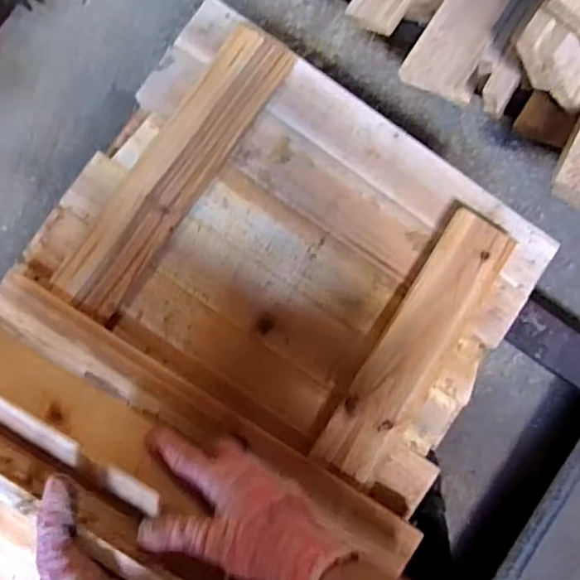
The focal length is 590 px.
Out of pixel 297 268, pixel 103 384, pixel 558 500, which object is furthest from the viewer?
pixel 558 500

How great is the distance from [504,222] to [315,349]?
10.18 inches

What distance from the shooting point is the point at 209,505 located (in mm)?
467

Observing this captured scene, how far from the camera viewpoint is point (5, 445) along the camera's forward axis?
468 millimetres

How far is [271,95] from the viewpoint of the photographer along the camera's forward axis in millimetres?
647

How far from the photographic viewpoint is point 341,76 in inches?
37.54

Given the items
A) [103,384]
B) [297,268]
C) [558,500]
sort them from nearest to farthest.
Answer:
[103,384], [297,268], [558,500]

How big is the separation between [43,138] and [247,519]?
688 millimetres

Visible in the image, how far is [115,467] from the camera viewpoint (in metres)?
0.473

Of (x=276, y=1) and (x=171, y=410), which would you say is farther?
(x=276, y=1)

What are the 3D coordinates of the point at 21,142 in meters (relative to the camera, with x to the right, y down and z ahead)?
(-0.403, -0.221, 0.891)

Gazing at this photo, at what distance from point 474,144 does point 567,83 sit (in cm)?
35.9

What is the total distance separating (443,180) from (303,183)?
0.161 m

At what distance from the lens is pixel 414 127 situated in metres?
0.956

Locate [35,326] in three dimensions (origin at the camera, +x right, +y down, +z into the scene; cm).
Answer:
(-25.4, 3.7, 59.1)

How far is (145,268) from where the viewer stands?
0.631m

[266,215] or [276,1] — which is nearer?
[266,215]

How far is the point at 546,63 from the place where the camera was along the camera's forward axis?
22.87 inches

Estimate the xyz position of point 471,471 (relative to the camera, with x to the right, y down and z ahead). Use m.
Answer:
(0.290, 0.290, 0.948)

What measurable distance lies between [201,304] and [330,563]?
313 mm

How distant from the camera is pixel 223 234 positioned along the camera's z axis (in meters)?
0.646

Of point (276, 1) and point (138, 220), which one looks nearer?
point (138, 220)

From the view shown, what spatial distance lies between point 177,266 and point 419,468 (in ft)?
1.126
